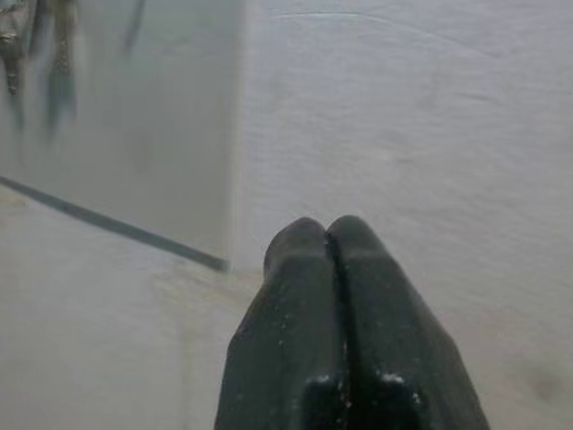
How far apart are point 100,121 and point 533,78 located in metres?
0.239

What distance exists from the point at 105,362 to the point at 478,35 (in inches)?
13.82

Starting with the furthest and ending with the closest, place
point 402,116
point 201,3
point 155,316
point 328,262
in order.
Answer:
point 155,316
point 201,3
point 402,116
point 328,262

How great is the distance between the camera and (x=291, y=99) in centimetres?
21.6

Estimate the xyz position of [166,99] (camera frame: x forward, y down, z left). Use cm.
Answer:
(24.9, -6.5, 6.7)

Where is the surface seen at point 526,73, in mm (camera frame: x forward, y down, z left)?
(167, -54, -91)

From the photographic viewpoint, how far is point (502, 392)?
20.7cm

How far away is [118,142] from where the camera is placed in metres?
0.276

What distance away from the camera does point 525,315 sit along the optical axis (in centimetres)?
19.2

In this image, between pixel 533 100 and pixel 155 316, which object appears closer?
pixel 533 100

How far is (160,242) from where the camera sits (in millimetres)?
289

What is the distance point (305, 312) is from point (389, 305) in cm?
1.3

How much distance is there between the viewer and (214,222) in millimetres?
260

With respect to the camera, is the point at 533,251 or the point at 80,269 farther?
the point at 80,269

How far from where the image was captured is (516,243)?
0.186 meters

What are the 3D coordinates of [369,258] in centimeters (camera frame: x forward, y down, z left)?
(7.7, 0.8, -1.4)

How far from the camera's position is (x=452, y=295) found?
8.09 inches

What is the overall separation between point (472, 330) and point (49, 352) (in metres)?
0.368

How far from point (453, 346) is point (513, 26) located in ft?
0.478

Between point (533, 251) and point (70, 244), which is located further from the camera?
point (70, 244)

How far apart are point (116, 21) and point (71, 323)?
249 millimetres

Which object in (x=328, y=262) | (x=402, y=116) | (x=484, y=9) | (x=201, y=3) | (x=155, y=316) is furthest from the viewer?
(x=155, y=316)

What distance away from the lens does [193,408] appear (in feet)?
1.066
